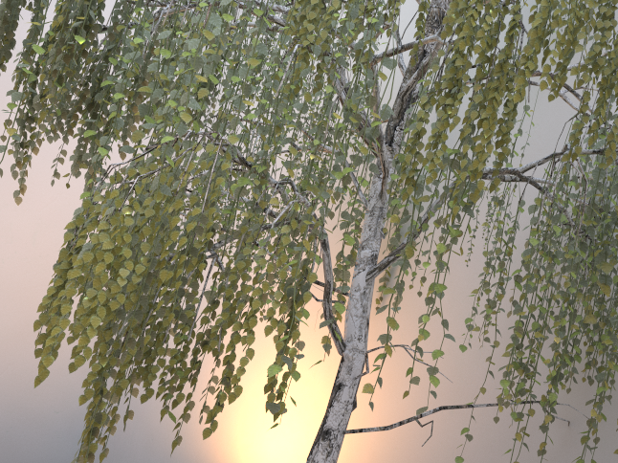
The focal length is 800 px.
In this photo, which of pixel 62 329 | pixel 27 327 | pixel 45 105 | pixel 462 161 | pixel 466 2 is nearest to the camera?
pixel 62 329

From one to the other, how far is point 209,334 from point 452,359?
139cm

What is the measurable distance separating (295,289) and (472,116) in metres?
0.54

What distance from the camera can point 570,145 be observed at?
2.04m

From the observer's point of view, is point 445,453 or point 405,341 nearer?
point 445,453

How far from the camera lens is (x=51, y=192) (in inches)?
180

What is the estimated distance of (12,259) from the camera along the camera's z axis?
449 cm

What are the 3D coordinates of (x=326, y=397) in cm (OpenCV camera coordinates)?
(8, 71, 350)

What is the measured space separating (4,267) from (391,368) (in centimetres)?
216

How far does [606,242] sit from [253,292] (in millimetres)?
938

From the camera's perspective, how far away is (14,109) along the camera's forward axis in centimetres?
446

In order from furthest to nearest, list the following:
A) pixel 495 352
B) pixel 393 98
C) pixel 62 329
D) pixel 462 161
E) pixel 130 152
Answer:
1. pixel 393 98
2. pixel 495 352
3. pixel 130 152
4. pixel 462 161
5. pixel 62 329

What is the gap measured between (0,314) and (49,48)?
97.2 inches

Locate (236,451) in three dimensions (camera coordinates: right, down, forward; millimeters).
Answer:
(-311, 1002, 3832)

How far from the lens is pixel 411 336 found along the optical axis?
3.23 meters

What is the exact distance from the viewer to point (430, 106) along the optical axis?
1939mm

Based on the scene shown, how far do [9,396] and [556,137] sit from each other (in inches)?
120

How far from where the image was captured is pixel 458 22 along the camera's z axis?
1923 mm

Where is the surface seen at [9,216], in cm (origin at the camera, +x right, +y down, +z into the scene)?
(-140, -5, 447)

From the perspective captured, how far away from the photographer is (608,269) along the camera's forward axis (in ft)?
6.64

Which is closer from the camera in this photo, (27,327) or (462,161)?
(462,161)

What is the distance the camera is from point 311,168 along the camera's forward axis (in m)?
2.13

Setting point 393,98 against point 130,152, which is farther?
point 393,98
